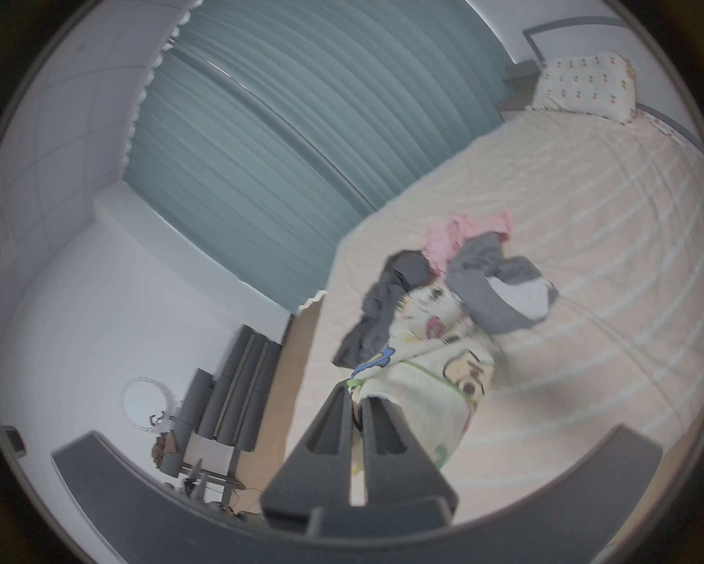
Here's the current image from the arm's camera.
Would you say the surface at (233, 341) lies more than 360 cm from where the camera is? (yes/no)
no

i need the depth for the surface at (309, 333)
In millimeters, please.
It's roughly 1894 mm from the lens.

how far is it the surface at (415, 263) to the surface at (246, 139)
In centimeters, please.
157.4 cm or so.

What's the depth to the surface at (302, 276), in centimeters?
It's 206.1 cm away.

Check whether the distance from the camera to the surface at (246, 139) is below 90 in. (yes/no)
yes

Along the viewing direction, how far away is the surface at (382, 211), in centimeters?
The camera is 119.8 cm from the surface at (382, 211).

